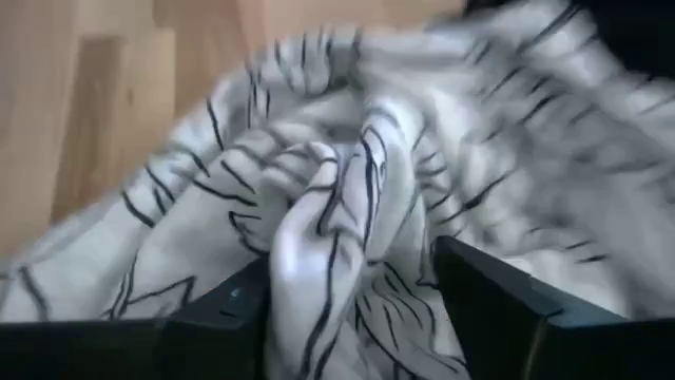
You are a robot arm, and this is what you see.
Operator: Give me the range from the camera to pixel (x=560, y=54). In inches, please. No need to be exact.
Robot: 5 inches
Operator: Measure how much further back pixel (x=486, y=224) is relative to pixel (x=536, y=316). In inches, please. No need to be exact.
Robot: 3 inches
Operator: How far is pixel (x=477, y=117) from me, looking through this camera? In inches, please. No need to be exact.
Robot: 6 inches
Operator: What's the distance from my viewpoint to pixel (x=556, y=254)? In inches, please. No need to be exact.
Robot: 5 inches
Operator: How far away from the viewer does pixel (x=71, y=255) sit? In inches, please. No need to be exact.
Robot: 4 inches
